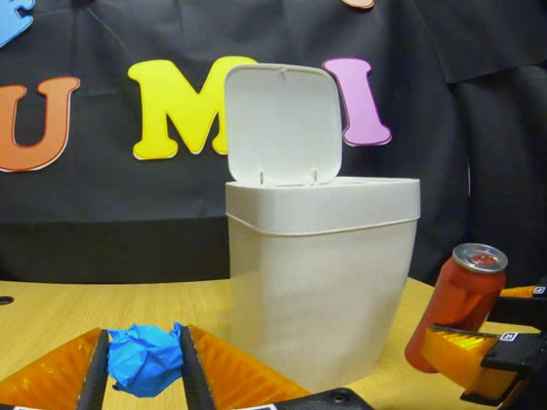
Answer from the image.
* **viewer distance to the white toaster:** white toaster not visible
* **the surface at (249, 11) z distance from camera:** 30 inches
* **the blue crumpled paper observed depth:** 4 inches
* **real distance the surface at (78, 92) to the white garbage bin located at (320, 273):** 28 inches
